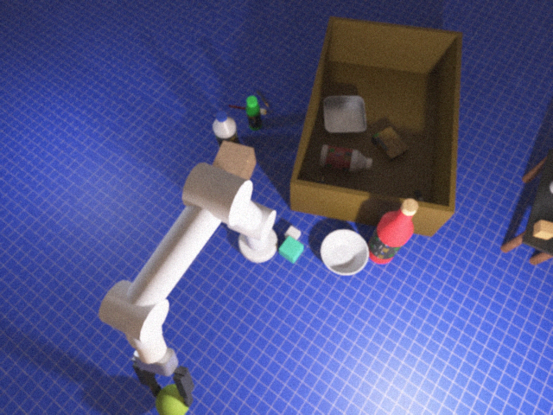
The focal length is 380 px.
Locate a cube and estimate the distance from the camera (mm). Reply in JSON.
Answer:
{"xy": [543, 229], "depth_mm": 901}

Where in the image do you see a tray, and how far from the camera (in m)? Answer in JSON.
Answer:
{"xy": [344, 117], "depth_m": 1.234}

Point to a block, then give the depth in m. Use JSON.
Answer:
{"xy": [291, 249], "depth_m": 1.018}

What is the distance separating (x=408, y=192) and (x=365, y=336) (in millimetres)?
432

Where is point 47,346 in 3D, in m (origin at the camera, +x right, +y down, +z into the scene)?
(-0.590, 0.358, 0.988)

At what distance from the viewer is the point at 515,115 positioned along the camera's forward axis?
1216 mm

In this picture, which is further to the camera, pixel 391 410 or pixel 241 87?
pixel 241 87

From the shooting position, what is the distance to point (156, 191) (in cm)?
115.9

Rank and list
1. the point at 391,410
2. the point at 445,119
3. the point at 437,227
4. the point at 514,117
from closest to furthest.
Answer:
the point at 391,410, the point at 437,227, the point at 445,119, the point at 514,117

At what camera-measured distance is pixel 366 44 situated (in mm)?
1243

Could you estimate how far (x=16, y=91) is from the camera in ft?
4.42

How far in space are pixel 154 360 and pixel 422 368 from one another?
630 mm

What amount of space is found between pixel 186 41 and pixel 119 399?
117.7 cm

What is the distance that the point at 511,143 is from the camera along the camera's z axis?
117.4 cm

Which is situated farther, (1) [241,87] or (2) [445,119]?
(1) [241,87]

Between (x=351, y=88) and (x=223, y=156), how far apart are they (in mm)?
510

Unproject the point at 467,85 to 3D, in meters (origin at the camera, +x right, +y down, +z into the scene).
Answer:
(0.637, -0.407, 1.273)

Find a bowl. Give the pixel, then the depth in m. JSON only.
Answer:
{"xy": [344, 252], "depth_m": 1.053}

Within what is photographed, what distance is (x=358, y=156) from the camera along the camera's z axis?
3.617 feet

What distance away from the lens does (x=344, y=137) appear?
1.20 m

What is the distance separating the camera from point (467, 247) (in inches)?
41.23
